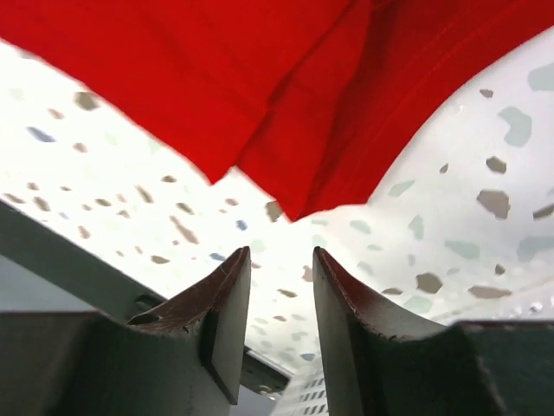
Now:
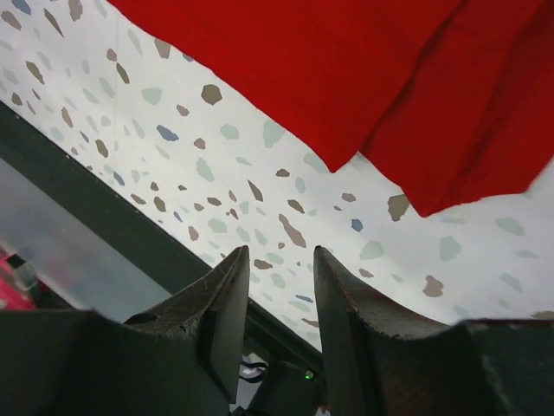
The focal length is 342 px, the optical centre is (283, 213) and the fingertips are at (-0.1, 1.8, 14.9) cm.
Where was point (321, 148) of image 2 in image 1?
[202, 163]
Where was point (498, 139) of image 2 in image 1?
[342, 162]
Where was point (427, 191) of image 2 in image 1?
[293, 200]
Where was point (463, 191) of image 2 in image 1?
[322, 201]
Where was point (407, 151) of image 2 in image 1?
[274, 168]
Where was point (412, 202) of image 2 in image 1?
[283, 208]
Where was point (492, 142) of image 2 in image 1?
[338, 165]
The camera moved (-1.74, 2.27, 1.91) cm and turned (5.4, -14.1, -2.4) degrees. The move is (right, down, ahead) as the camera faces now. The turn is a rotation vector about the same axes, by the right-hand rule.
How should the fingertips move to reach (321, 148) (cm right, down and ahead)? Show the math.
In image 1: (202, 163)
Lens distortion: small
Corrected for the turn = (202, 163) rotated by (-5.4, 14.1, 2.4) degrees = (289, 195)
Parallax in y = 195 - 148 = 47 px
Pixels from centre = 195 - 213 = -18 px
Depth = (focal length * move down - pixels from centre * move ahead) / parallax = (342 * 2.27 - (-18) * 1.91) / 47 = (776.34 - (-34.38)) / 47 = 810.72 / 47 = 17.2 cm
Right of the camera = (x - centre x) * depth / focal length = (321 - 283) * 17.2 / 342 = 1.9 cm
Down from the camera = (y - centre y) * depth / focal length = (148 - 213) * 17.2 / 342 = -3.3 cm
Offset = (right, down, depth) - fingertips = (1.9, -3.3, 17.2) - (-0.1, 1.8, 14.9) = (2.0, -5.1, 2.3) cm
Would closing now pinch that exact spot? no
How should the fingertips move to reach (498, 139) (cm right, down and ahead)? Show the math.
In image 1: (342, 162)
Lens distortion: small
Corrected for the turn = (342, 162) rotated by (-5.4, 14.1, 2.4) degrees = (435, 197)
Parallax in x = 435 - 498 = -63 px
Pixels from centre = 435 - 283 = 152 px
Depth = (focal length * move right - pixels from centre * move ahead) / parallax = (342 * (-1.74) - 152 * 1.91) / (-63) = (-595.08 - 290.32) / (-63) = -885.4 / (-63) = 14.1 cm
Right of the camera = (x - centre x) * depth / focal length = (498 - 283) * 14.1 / 342 = 8.9 cm
Down from the camera = (y - centre y) * depth / focal length = (139 - 213) * 14.1 / 342 = -3.1 cm
Offset = (right, down, depth) - fingertips = (8.9, -3.1, 14.1) - (-0.1, 1.8, 14.9) = (9.0, -4.9, -0.8) cm
Would closing now pinch that exact spot? no
